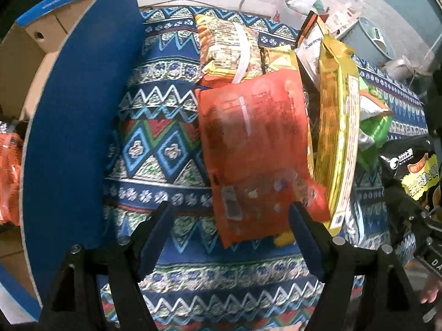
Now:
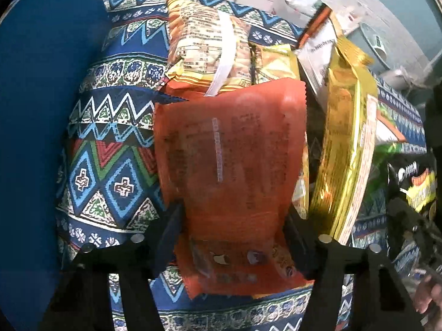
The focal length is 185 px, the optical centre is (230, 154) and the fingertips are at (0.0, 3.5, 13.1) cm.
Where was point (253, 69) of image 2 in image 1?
[263, 65]
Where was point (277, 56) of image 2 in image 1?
[280, 55]
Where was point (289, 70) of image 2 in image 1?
[290, 64]
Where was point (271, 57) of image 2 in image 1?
[275, 55]
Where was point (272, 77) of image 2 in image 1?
[278, 70]
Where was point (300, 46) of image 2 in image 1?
[298, 45]
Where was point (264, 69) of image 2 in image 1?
[271, 65]
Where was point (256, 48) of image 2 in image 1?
[264, 49]
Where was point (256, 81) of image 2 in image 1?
[266, 73]
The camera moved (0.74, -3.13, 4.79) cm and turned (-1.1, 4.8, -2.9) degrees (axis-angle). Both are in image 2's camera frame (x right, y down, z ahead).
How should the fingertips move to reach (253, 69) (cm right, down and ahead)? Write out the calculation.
In image 1: (263, 65)
Lens distortion: too large to triangulate
Depth by eye ≈ 13.9 cm
Right of the camera ≈ 1.8 cm
Down from the camera ≈ -6.9 cm
Offset = (right, down, depth) - fingertips = (1.8, -6.9, 13.9) - (0.0, 3.5, 13.1) = (1.8, -10.4, 0.8) cm
Between the fingers? no
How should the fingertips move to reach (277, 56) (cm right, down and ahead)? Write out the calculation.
In image 1: (280, 55)
Lens distortion: too large to triangulate
Depth by eye ≈ 14.3 cm
Right of the camera ≈ 4.1 cm
Down from the camera ≈ -8.6 cm
Offset = (right, down, depth) - fingertips = (4.1, -8.6, 14.3) - (0.0, 3.5, 13.1) = (4.1, -12.1, 1.2) cm
Between the fingers? no
